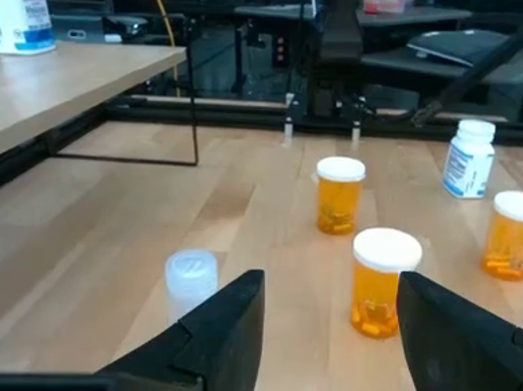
How far from the tips of my gripper is the orange bottle at (522, 208), in cm? Number only. -> 29.9
